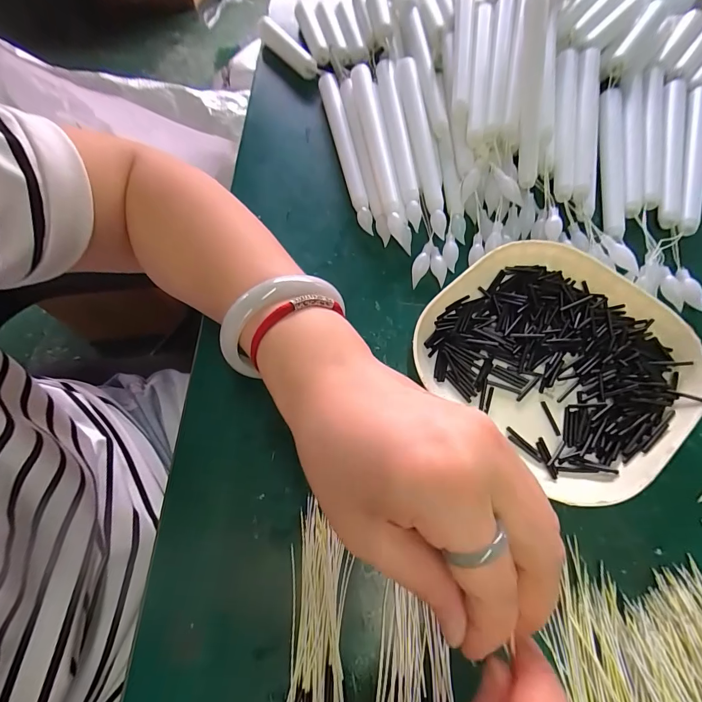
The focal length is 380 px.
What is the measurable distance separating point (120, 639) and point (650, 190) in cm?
49.8

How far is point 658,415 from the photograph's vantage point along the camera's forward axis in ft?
0.68

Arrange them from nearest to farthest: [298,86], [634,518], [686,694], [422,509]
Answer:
[422,509] → [686,694] → [634,518] → [298,86]

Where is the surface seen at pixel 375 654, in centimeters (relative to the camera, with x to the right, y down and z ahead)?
(1.1, 14.0, 17.5)

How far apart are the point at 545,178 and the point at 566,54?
130 millimetres

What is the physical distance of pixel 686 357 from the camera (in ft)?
0.70

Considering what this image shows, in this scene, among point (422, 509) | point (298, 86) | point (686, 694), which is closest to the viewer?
point (422, 509)

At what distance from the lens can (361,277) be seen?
0.27 metres

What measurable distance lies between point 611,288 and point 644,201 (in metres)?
0.09

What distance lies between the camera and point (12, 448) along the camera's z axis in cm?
20.8

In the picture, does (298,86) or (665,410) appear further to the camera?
(298,86)

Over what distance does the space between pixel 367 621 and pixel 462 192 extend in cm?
26.9

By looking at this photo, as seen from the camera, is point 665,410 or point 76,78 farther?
point 76,78

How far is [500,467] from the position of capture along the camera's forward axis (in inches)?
4.62

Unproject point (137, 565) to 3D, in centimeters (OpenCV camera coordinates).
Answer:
(-16.5, 16.6, 29.5)

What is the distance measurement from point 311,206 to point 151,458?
0.27m

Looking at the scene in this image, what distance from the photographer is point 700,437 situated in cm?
21.1

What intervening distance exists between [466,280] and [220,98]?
0.33 metres

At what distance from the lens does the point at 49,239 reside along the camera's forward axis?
19.9 centimetres

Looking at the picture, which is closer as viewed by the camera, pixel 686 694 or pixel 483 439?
pixel 483 439

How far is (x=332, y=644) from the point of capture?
17.4 cm

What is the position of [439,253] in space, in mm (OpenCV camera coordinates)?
(61, -67, 262)

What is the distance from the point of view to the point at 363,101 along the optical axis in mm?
339
